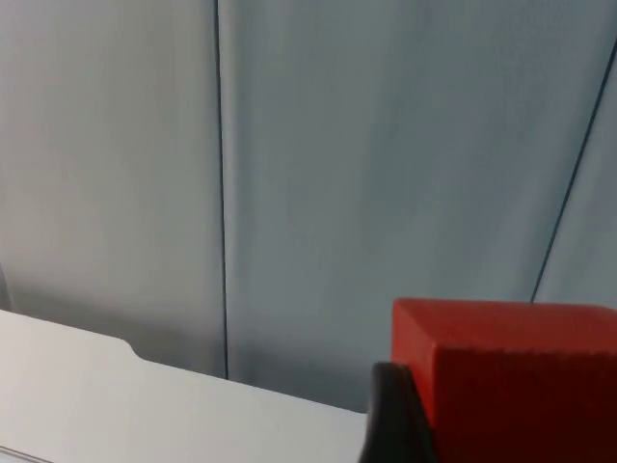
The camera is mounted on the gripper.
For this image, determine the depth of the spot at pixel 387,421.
3.6in.
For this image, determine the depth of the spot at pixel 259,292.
32.9in.
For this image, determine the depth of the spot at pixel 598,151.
24.0in.
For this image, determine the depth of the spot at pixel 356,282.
30.6in.
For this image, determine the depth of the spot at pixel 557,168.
24.8in.
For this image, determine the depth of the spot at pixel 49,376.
32.9in.
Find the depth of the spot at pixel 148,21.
26.8in.
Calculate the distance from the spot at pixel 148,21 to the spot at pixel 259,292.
14.8in.
